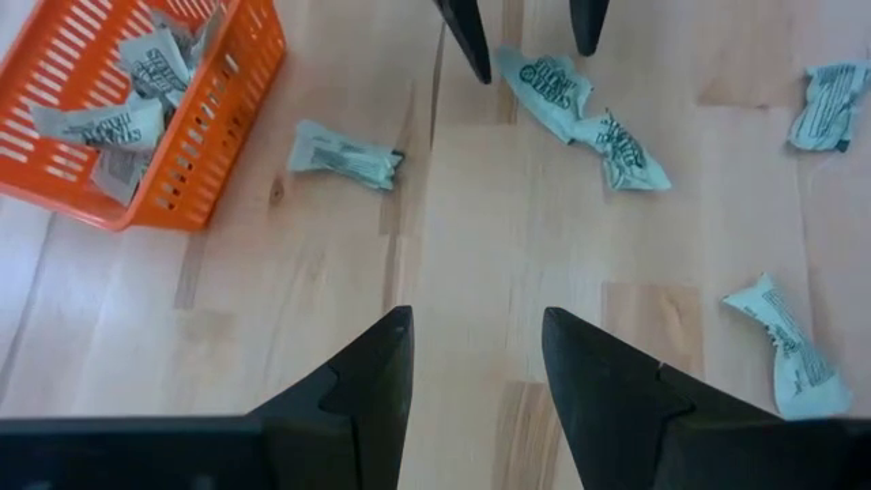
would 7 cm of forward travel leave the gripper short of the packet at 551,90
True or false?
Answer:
True
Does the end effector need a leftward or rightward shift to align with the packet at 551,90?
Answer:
Right
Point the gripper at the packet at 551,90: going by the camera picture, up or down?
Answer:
Up
